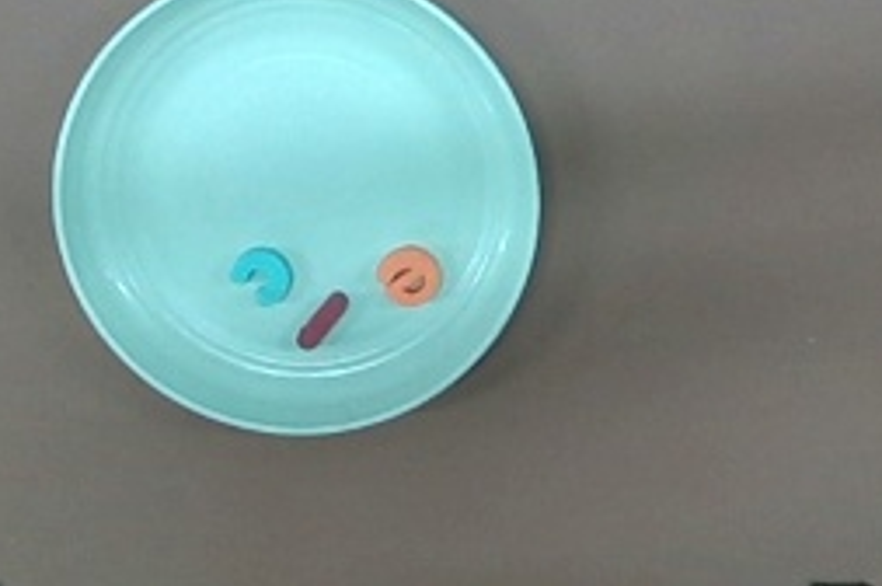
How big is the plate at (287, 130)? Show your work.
True size ≈ 19.7 cm
Opposite edges: (126, 27), (466, 367)
Apparent size = √((466 − 126)² + (367 − 27)²) = 481 px
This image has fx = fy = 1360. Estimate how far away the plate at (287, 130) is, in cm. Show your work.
Distance = focal length × true size ÷ apparent size = 1360 × 19.7 ÷ 481 = 55.7 cm
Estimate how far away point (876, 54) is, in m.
0.570
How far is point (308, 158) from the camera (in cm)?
56.8
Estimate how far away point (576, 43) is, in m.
0.567
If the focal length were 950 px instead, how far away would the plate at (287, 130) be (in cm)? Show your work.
Distance = focal length × true size ÷ apparent size = 950 × 19.7 ÷ 481 = 38.9 cm
